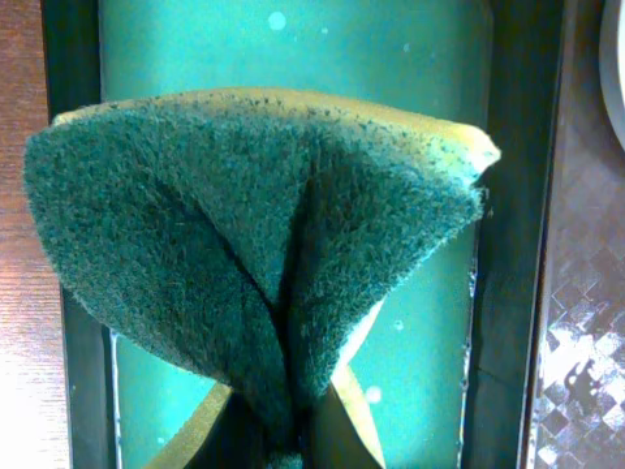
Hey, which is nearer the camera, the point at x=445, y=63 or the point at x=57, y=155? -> The point at x=57, y=155.
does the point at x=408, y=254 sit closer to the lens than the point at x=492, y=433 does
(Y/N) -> Y.
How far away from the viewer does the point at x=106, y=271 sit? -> About 0.069 metres.
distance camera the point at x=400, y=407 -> About 0.217 metres.
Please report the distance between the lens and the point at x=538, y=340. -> About 0.179 metres.
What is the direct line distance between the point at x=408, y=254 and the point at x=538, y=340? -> About 0.144 metres.
